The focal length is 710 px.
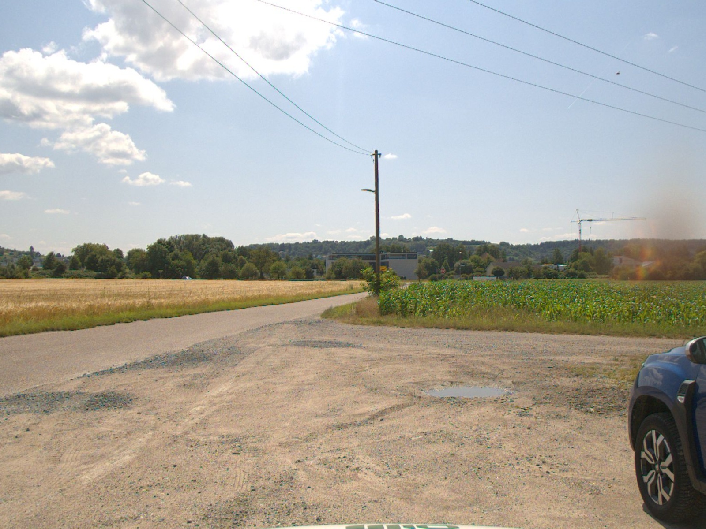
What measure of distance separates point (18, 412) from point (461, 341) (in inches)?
413

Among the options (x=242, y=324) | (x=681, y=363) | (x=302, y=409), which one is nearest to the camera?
(x=681, y=363)

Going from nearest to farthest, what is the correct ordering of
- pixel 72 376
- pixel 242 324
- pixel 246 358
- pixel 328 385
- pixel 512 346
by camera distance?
pixel 328 385 → pixel 72 376 → pixel 246 358 → pixel 512 346 → pixel 242 324

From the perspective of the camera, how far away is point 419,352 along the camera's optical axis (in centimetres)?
1444

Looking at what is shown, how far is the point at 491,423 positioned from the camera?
767 centimetres

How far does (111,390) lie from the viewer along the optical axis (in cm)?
945

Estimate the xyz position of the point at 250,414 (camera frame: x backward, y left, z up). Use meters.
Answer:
(-8.05, 1.16, -1.61)

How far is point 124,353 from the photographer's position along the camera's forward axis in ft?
45.9

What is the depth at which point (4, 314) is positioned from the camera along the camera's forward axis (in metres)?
19.0

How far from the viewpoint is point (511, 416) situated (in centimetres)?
807

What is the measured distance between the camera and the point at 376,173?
41025 mm

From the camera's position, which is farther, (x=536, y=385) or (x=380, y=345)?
(x=380, y=345)

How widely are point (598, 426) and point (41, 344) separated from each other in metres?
11.9

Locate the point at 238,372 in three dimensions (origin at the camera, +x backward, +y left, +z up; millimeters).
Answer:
(-11366, 1817, -1634)

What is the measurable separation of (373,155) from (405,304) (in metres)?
16.9

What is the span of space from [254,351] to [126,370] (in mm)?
3156

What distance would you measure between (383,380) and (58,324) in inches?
460

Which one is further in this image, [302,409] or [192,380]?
[192,380]

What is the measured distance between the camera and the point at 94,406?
332 inches

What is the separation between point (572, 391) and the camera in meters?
9.62

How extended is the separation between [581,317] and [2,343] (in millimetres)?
14539

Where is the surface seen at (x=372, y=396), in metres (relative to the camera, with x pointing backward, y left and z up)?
(-9.16, -0.25, -1.63)
